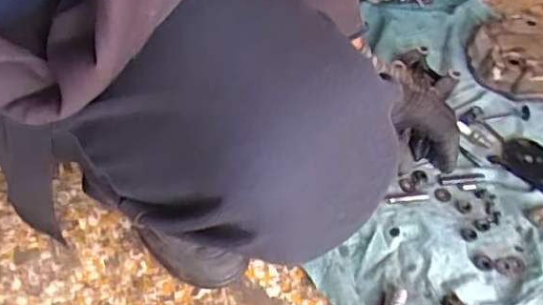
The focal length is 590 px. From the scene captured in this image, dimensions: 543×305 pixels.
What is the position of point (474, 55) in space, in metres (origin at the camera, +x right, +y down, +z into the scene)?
(0.286, -0.136, 0.848)

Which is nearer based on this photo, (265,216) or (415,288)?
(265,216)

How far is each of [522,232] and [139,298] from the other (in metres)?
0.43

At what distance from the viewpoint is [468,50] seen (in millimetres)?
870

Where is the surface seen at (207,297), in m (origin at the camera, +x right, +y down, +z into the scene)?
(-0.064, 0.146, 0.590)

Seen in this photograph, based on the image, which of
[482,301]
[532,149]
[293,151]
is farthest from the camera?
[532,149]

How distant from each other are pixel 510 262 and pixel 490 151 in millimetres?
157

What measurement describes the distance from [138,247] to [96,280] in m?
0.05

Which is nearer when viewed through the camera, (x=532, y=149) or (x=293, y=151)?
(x=293, y=151)

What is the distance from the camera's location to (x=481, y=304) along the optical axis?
0.61 metres

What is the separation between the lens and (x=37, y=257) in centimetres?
59.8

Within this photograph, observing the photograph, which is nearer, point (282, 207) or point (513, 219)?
point (282, 207)

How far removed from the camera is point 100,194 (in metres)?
0.52

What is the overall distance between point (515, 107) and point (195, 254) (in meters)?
0.49

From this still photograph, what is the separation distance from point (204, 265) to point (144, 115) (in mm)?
327

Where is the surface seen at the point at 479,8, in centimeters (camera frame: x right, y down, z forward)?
(31.7, -22.0, 91.9)

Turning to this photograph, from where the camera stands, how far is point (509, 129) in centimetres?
79.2

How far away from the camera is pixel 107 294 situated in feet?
1.91

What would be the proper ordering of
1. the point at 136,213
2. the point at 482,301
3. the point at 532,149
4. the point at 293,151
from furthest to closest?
1. the point at 532,149
2. the point at 482,301
3. the point at 136,213
4. the point at 293,151

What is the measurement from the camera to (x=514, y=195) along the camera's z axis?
0.71 m

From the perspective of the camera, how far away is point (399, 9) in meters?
0.92

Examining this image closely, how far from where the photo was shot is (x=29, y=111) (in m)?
0.27

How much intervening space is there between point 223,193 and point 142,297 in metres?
0.36
